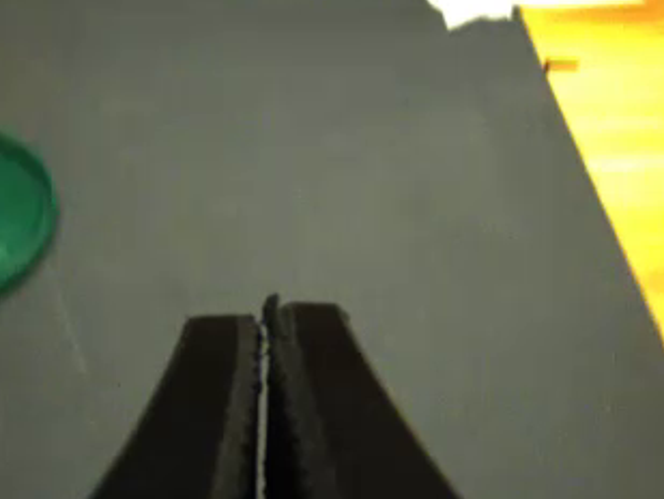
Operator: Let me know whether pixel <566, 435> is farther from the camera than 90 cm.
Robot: no
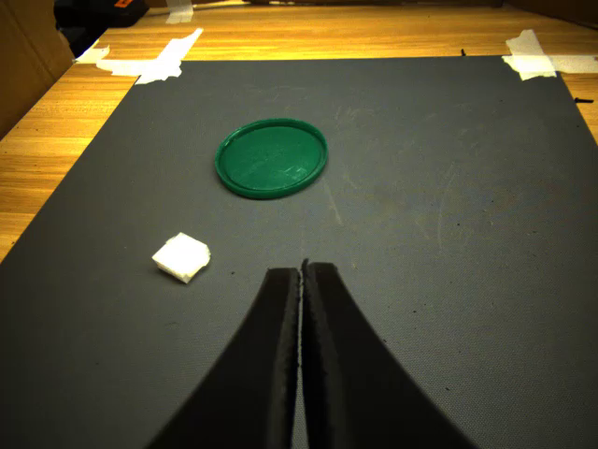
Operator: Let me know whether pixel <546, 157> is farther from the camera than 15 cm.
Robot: yes
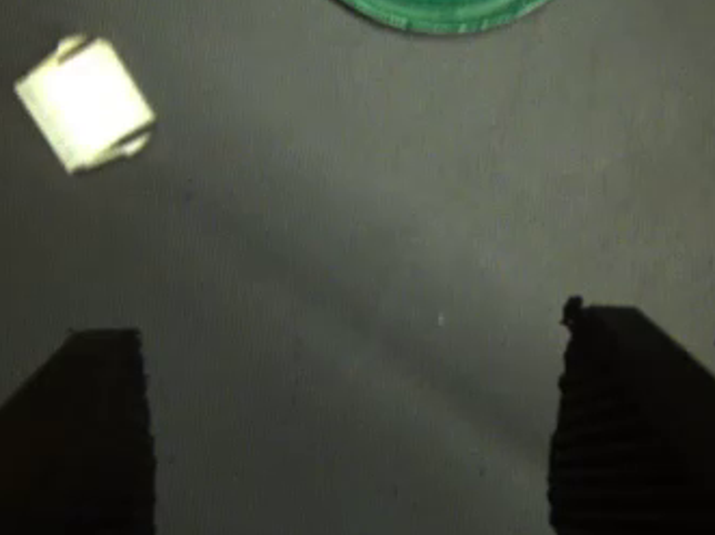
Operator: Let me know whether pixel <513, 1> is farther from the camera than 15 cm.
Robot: yes
